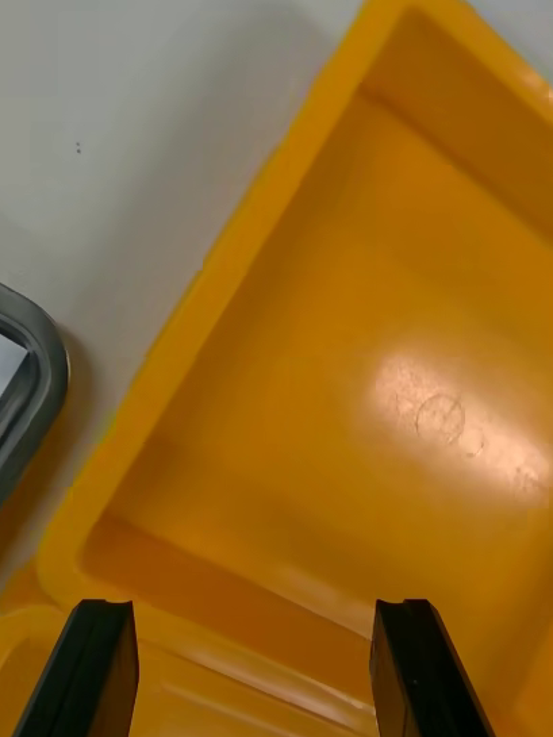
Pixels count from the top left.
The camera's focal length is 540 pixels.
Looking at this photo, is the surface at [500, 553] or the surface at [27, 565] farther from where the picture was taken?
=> The surface at [500, 553]
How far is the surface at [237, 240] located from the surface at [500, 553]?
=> 10.5 inches
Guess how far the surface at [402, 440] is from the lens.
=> 12.5 inches
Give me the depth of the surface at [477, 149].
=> 11.6 inches
